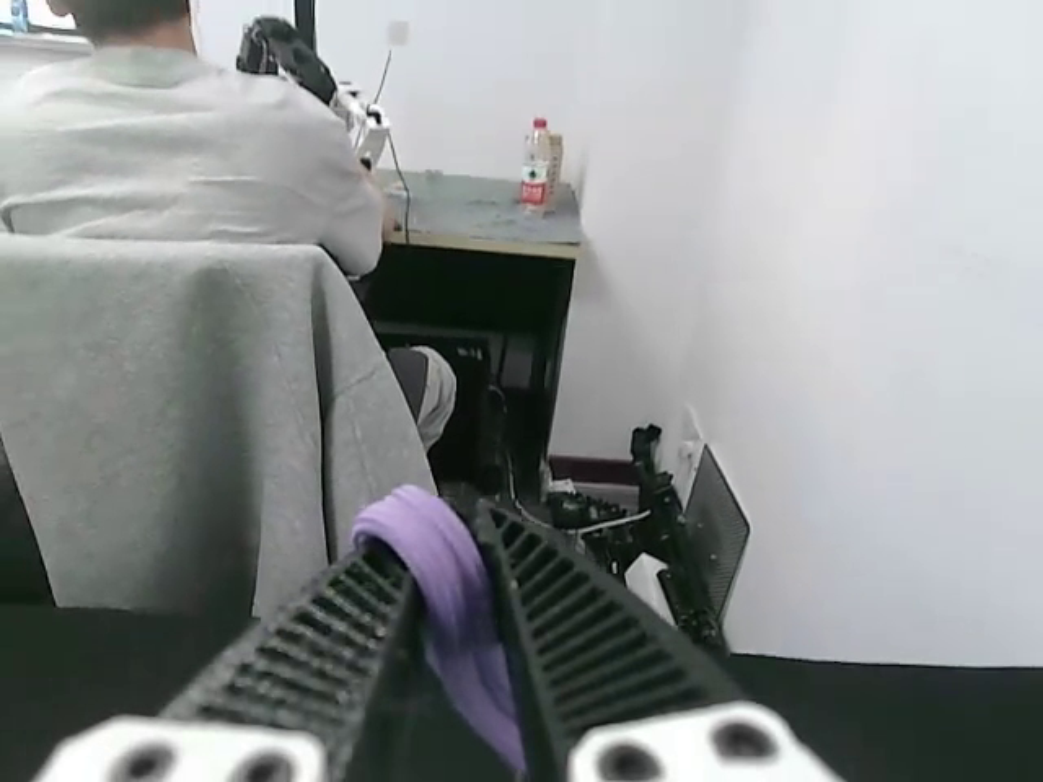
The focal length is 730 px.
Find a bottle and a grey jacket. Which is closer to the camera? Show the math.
Bottle: at (538, 145), depth ~ 170.8 cm
Grey jacket: at (204, 416), depth ~ 64.1 cm
Compare the depths: 64.1 < 170.8
Closer: grey jacket
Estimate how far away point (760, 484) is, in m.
1.222
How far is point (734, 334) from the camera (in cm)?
141.2
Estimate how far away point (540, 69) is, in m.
1.771
